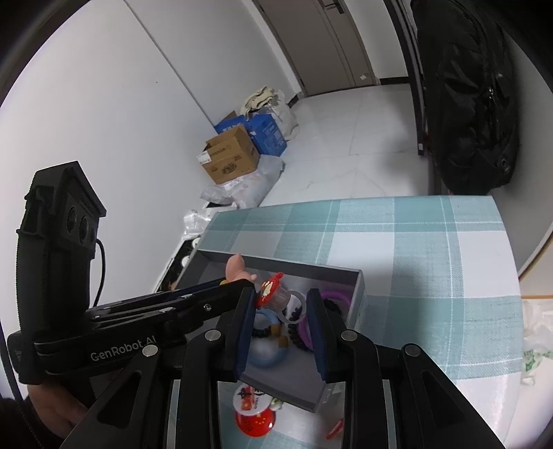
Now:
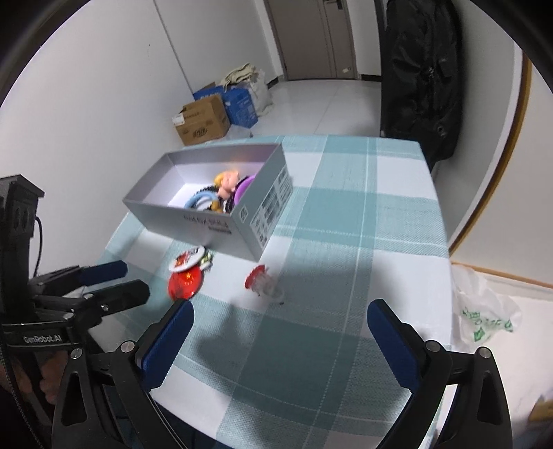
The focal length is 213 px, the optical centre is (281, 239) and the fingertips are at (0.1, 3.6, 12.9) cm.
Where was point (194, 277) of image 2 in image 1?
[265, 417]
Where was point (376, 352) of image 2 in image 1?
out of view
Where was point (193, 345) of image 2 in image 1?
out of view
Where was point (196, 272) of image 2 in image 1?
[268, 413]
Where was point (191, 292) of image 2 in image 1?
[264, 430]
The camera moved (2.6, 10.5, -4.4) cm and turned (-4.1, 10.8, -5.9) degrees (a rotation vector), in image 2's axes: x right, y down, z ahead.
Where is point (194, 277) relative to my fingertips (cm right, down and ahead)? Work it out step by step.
Same point in image 1: (265, 417)
Lens distortion: too large to triangulate
Depth ≈ 18.4 cm
Right of the camera ≈ -8.2 cm
Down from the camera ≈ 3.5 cm
From the fingertips = (right, down, depth) - fingertips = (-8.2, 3.5, 18.4) - (0.1, 3.6, 12.9) = (-8.3, -0.1, 5.5) cm
Would closing now pinch that exact spot? no
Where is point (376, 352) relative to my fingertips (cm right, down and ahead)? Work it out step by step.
Same point in image 1: out of view, so can't triangulate
Depth ≈ 12.1 cm
Right of the camera ≈ 6.5 cm
Down from the camera ≈ 7.8 cm
From the fingertips = (right, down, depth) - fingertips = (6.5, 7.8, 12.1) - (0.1, 3.6, 12.9) = (6.4, 4.2, -0.8) cm
Would closing now pinch that exact spot? no
